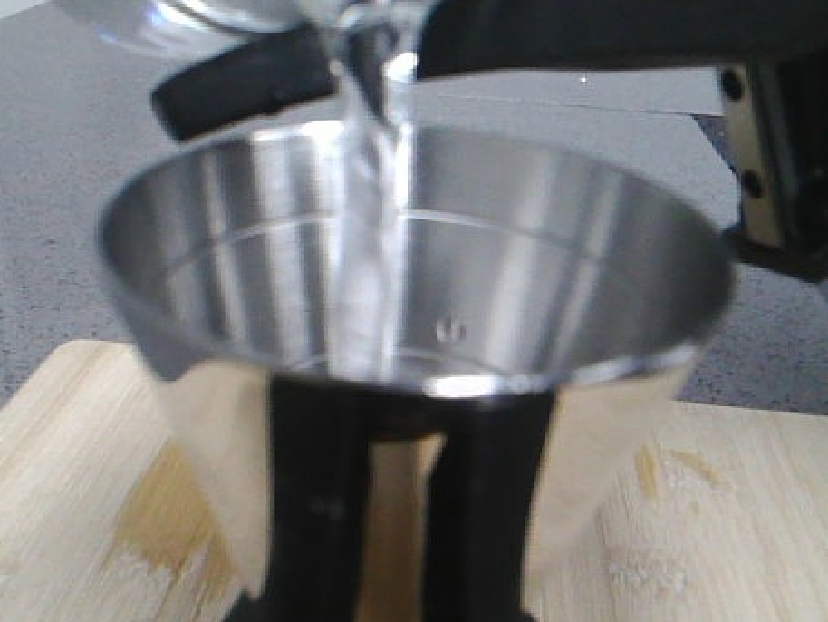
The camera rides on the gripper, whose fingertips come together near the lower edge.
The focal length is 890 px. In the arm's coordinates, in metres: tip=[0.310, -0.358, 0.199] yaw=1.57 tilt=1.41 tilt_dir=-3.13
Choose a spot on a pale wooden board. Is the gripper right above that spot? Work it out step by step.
Pale wooden board: at (754, 597)
Going straight down, the gripper lands at: (376, 616)
Gap right in the image ≈ 0.092 m
Gap up in the image ≈ 0.075 m
Image right, in the arm's axes = (cos(yaw), sin(yaw)) = (cos(1.57), sin(1.57)) = (0.001, 1.000)
Image up, in the arm's axes = (-sin(yaw), cos(yaw)) = (-1.000, 0.001)
Move = gap right × image right + gap up × image up = 0.092 × (0.001, 1.000) + 0.075 × (-1.000, 0.001) = (-0.075, 0.092) m
New position = tip + move = (0.310, -0.358) + (-0.075, 0.092) = (0.235, -0.266) m
Length of the move = √((-0.075)² + 0.092²) = 0.119 m
Lined up (within 0.02 m)? 0.119 ≥ 0.02, so no
